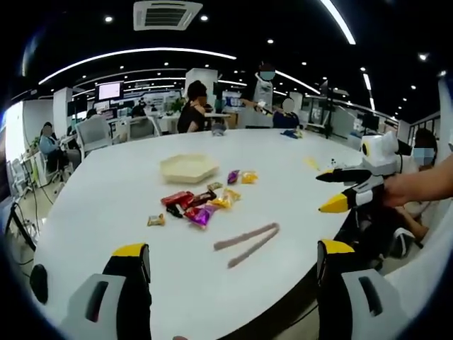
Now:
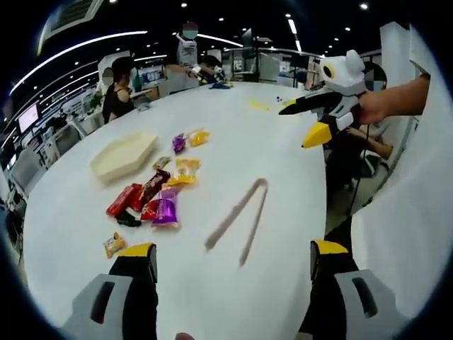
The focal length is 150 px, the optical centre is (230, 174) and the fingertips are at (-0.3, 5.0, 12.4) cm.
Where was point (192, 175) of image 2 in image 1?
[230, 203]
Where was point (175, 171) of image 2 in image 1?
[220, 196]
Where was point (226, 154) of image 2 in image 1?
[263, 198]
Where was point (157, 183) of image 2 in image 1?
[205, 198]
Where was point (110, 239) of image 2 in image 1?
[156, 216]
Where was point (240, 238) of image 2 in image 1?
[238, 253]
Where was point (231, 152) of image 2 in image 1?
[266, 197]
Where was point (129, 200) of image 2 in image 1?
[181, 200]
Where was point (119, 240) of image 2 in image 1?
[162, 219]
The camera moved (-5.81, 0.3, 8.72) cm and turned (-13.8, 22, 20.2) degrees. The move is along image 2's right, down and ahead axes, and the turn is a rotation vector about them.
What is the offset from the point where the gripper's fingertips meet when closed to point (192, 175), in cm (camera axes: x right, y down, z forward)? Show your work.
Same point in image 1: (230, 203)
Lens distortion: too large to triangulate
Depth: about 26.3 cm
Right of the camera: about -6.9 cm
Down from the camera: about 0.2 cm
Offset = (right, down, depth) - fingertips = (-6.9, 0.2, 26.3) - (-0.3, 5.0, 12.4) = (-6.6, -4.8, 13.9) cm
Would the fingertips close on that exact spot? no
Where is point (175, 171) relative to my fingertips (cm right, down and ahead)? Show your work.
Same point in image 1: (220, 196)
Lens distortion: too large to triangulate
Depth: about 26.1 cm
Right of the camera: about -10.1 cm
Down from the camera: about -0.4 cm
Offset = (right, down, depth) - fingertips = (-10.1, -0.4, 26.1) - (-0.3, 5.0, 12.4) = (-9.8, -5.4, 13.7) cm
Would the fingertips close on that exact spot? no
